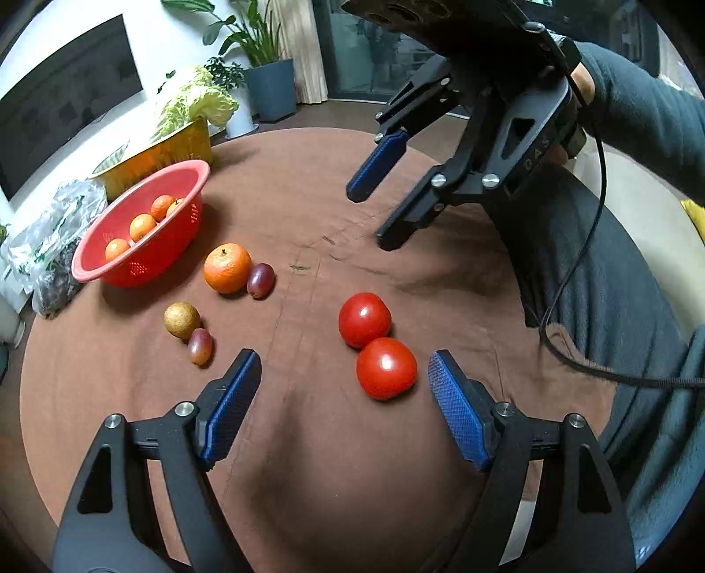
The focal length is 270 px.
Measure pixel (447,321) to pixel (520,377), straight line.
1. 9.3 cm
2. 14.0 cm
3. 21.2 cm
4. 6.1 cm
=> 4. 6.1 cm
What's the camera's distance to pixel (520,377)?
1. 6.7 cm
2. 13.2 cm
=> 2. 13.2 cm
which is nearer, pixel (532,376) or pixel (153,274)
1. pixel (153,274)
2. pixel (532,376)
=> 2. pixel (532,376)
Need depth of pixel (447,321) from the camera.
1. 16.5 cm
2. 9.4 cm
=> 1. 16.5 cm
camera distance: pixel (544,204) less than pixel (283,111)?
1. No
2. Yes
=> 2. Yes
